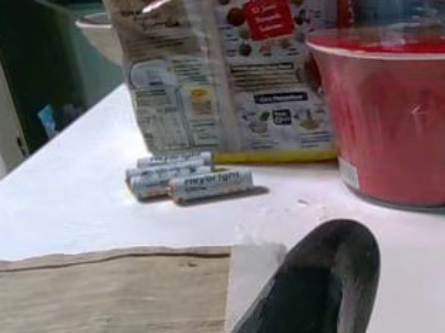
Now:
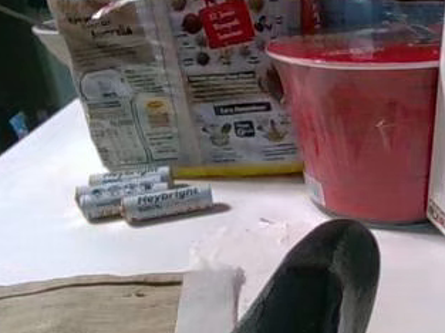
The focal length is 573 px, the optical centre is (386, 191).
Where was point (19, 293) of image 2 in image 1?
[82, 262]
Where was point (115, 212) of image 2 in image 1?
[163, 193]
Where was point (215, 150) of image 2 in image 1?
[254, 137]
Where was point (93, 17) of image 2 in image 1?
[143, 11]
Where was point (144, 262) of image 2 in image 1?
[193, 237]
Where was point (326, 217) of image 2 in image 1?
[359, 199]
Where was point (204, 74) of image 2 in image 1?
[245, 65]
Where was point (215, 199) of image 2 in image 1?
[255, 182]
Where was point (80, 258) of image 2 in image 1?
[133, 232]
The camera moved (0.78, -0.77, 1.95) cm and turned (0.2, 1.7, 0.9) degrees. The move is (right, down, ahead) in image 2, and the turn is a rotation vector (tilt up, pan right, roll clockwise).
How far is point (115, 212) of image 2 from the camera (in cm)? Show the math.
Match in image 1: (163, 193)
Lens distortion: small
Without the rotation = (163, 193) rotated by (-0.2, -1.7, -0.9) degrees = (143, 199)
Parallax in x = 143 - 115 = 28 px
Pixels from centre = 143 - 386 = -243 px
Depth = (focal length * move right - pixels from centre * move ahead) / parallax = (573 * 0.78 - (-243) * 1.95) / 28 = (446.94 - (-473.85)) / 28 = 920.79 / 28 = 32.9 cm
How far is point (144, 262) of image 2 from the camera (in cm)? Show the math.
Match in image 1: (193, 237)
Lens distortion: small
Without the rotation = (193, 237) rotated by (-0.2, -1.7, -0.9) degrees = (175, 243)
Parallax in x = 175 - 144 = 31 px
Pixels from centre = 175 - 386 = -211 px
Depth = (focal length * move right - pixels from centre * move ahead) / parallax = (573 * 0.78 - (-211) * 1.95) / 31 = (446.94 - (-411.45)) / 31 = 858.39 / 31 = 27.7 cm
